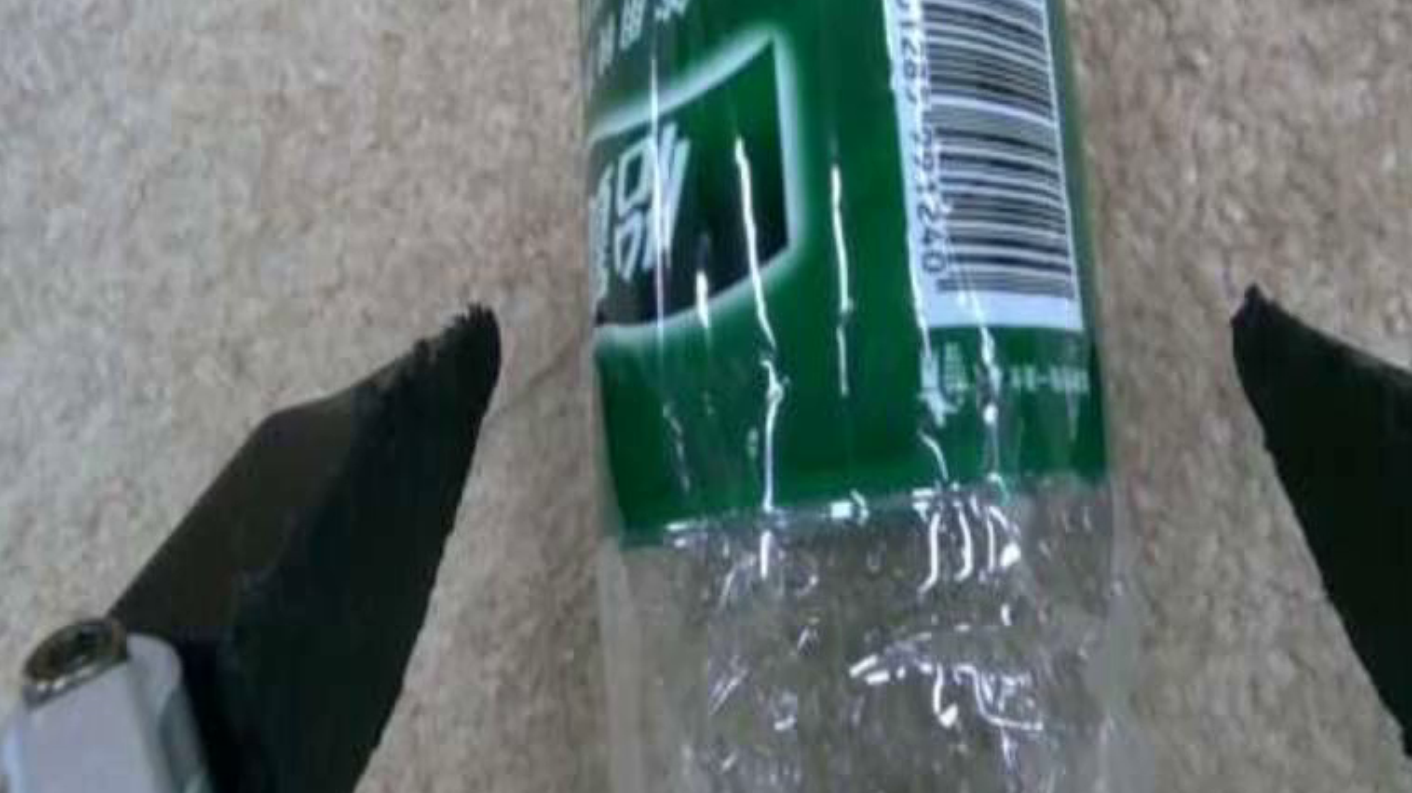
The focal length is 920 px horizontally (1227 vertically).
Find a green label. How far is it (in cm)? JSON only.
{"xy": [842, 280], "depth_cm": 8.2}
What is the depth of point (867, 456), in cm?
8.1
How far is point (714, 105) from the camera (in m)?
0.085
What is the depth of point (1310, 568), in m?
0.120
